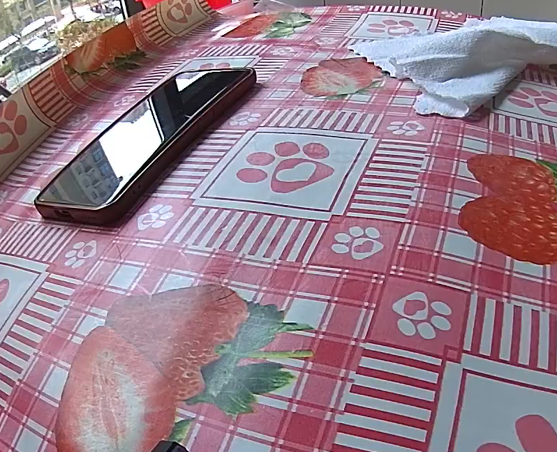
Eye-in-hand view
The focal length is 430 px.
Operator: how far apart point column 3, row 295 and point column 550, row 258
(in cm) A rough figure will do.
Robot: 25
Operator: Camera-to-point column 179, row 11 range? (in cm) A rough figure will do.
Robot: 48
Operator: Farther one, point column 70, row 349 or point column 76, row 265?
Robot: point column 76, row 265
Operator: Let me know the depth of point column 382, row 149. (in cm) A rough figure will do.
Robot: 21
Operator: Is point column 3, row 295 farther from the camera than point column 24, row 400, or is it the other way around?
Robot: point column 3, row 295
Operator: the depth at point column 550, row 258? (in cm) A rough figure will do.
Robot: 14
